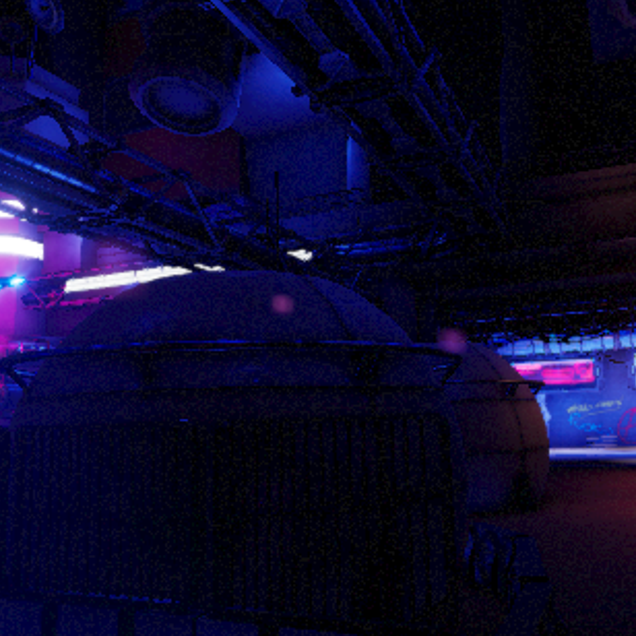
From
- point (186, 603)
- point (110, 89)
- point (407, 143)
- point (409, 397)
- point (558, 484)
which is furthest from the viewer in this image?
point (110, 89)

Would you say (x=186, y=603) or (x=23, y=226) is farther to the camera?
(x=23, y=226)

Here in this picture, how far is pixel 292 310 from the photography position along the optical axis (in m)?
9.45

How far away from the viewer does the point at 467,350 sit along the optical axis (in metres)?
20.7

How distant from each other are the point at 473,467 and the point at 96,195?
1273 centimetres

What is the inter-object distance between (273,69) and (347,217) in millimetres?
10231

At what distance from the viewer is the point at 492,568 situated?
1051 centimetres

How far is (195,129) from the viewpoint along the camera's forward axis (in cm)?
3889

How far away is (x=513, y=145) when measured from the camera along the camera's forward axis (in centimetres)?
3595

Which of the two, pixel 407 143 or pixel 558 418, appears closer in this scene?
pixel 407 143

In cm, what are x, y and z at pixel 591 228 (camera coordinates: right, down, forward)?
(1385, -453, 3250)

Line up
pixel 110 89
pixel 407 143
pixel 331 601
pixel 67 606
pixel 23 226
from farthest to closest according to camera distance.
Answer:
pixel 110 89
pixel 23 226
pixel 407 143
pixel 331 601
pixel 67 606

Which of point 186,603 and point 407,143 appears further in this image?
point 407,143

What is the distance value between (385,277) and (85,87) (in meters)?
37.8

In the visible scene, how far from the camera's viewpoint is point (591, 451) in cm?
4504

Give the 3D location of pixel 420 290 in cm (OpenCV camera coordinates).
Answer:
(570, -153, 3592)

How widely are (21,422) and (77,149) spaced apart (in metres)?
9.34

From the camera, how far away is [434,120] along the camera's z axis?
1959 centimetres

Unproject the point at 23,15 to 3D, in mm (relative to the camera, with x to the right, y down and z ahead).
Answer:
(-24415, -25331, 56933)

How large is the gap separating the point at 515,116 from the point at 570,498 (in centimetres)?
2297

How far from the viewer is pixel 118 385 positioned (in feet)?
28.4

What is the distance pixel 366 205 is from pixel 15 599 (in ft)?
112

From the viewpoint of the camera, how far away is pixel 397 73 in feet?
50.6
